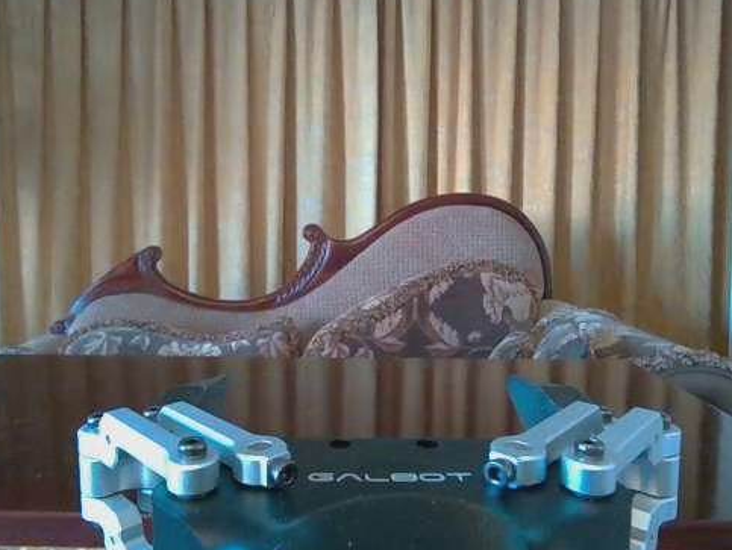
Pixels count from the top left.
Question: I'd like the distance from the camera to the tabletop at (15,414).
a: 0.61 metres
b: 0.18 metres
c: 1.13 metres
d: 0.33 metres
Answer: a: 0.61 metres

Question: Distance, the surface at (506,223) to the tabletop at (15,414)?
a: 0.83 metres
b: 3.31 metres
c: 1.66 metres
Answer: c: 1.66 metres

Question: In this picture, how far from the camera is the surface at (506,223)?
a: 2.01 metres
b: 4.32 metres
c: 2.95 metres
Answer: a: 2.01 metres

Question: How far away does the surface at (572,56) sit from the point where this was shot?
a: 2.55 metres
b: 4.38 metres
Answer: a: 2.55 metres

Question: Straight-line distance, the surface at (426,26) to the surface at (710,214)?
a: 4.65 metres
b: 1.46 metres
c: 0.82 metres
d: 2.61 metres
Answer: b: 1.46 metres

